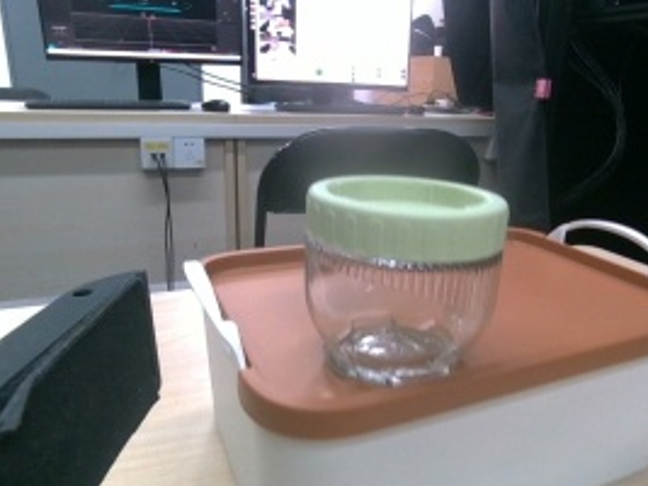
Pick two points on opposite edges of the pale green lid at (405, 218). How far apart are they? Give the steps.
Actual span ≈ 7.3 cm
Edge pixels: (305, 209), (506, 228)
Apparent span = √((506 − 305)² + (228 − 209)²) = 202 px
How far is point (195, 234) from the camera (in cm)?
153.7
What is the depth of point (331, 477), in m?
0.19
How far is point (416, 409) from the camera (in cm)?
19.2
